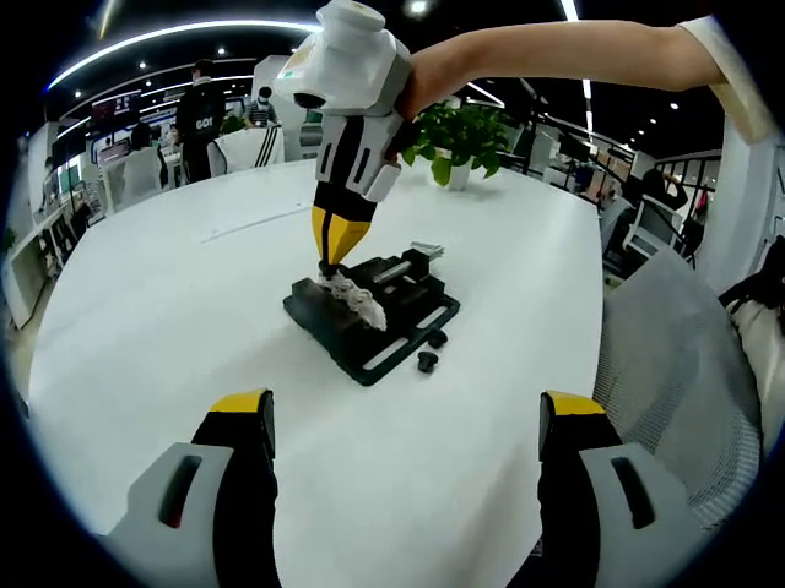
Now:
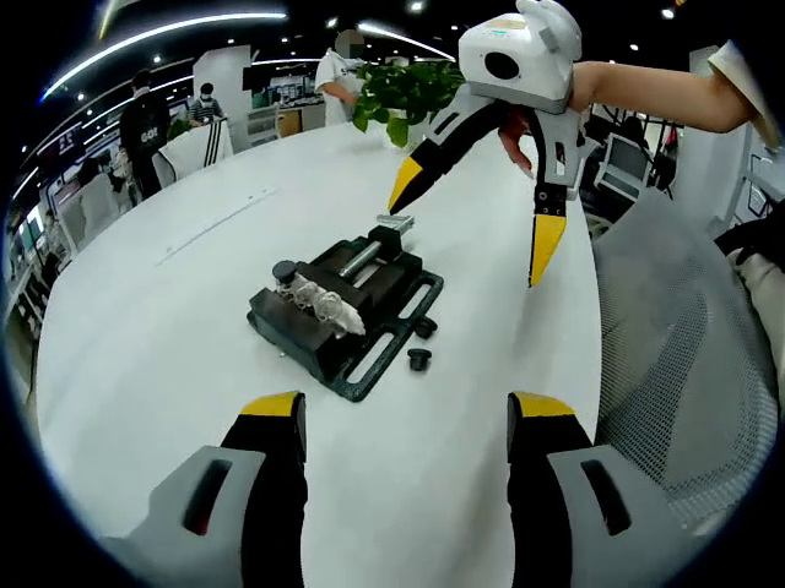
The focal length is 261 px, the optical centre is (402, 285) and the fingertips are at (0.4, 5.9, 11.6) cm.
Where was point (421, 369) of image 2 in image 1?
[427, 370]
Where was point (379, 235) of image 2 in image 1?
[411, 257]
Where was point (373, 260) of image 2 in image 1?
[402, 276]
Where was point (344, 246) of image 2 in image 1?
[378, 262]
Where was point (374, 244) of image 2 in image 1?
[406, 263]
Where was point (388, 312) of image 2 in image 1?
[407, 321]
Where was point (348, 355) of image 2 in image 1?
[368, 347]
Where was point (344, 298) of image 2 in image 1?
[374, 297]
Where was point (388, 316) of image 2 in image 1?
[407, 324]
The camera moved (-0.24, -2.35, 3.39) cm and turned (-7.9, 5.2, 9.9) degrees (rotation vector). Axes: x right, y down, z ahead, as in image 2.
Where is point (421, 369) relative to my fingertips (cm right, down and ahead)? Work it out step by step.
Match in image 1: (427, 370)
Lens distortion: small
With the camera's turn undone = (427, 370) rotated by (7.9, -5.2, -9.9) degrees = (414, 328)
Parallax in y = 328 - 369 = -41 px
Pixels from centre = 328 - 285 = 43 px
Depth = (focal length * move down - pixels from centre * move ahead) / parallax = (261 * (-2.35) - 43 * 3.39) / (-41) = (-613.35 - 145.77) / (-41) = -759.12 / (-41) = 18.5 cm
Right of the camera ≈ 1.3 cm
Down from the camera ≈ 6.2 cm
Offset = (right, down, depth) - fingertips = (1.3, 6.2, 18.5) - (0.4, 5.9, 11.6) = (0.9, 0.3, 6.9) cm
Between the fingers? no
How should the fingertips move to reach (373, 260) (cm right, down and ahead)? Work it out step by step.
Match in image 1: (402, 276)
Lens distortion: small
With the camera's turn undone = (402, 276) rotated by (7.9, -5.2, -9.9) degrees = (373, 242)
Parallax in y = 242 - 260 = -18 px
Pixels from centre = 242 - 285 = -43 px
Depth = (focal length * move down - pixels from centre * move ahead) / parallax = (261 * (-2.35) - (-43) * 3.39) / (-18) = (-613.35 - (-145.77)) / (-18) = -467.58 / (-18) = 26.0 cm
Right of the camera = (x - centre x) * depth / focal length = (373 - 402) * 26.0 / 261 = -2.9 cm
Down from the camera = (y - centre y) * depth / focal length = (260 - 285) * 26.0 / 261 = -2.5 cm
Offset = (right, down, depth) - fingertips = (-2.9, -2.5, 26.0) - (0.4, 5.9, 11.6) = (-3.3, -8.4, 14.4) cm
Between the fingers? no
